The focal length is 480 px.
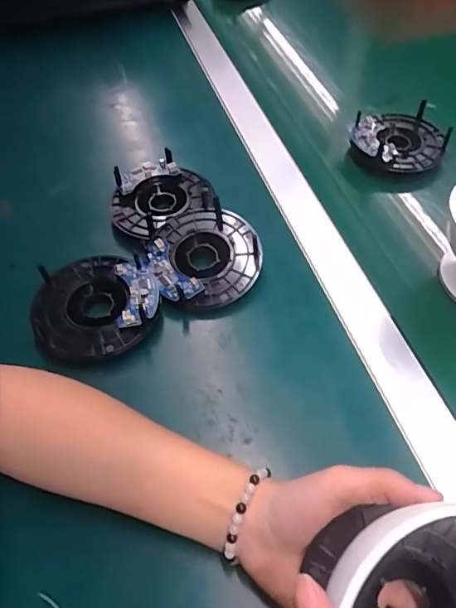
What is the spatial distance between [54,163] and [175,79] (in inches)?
7.51

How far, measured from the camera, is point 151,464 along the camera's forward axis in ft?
0.924

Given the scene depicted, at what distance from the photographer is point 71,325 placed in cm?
38.5

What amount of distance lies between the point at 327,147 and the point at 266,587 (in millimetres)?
482

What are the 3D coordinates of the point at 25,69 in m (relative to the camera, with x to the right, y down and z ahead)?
(-0.327, -0.379, 0.767)

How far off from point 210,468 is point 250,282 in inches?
6.94

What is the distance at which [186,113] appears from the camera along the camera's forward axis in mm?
604

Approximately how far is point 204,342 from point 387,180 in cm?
28.6

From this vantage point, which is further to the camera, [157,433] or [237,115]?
[237,115]

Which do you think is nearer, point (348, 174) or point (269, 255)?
point (269, 255)

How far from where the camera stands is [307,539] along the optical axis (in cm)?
25.3

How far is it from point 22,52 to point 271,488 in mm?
770

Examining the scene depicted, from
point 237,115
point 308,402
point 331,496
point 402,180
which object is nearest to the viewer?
point 331,496

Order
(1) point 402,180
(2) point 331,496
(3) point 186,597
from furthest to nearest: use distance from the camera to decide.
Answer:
(1) point 402,180 > (3) point 186,597 > (2) point 331,496

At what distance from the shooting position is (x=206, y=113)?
58.5 centimetres

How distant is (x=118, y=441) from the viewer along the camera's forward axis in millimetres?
287

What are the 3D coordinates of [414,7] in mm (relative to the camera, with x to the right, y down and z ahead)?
(326, -519, 830)

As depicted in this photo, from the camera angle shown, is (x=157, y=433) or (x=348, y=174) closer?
(x=157, y=433)

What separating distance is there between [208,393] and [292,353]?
75 millimetres

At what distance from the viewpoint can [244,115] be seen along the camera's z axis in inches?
47.20

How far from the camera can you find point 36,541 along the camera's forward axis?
30.0 cm

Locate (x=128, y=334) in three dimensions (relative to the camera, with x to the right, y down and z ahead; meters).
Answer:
(-0.079, 0.024, 0.377)

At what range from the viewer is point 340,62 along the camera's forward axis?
1.036 meters
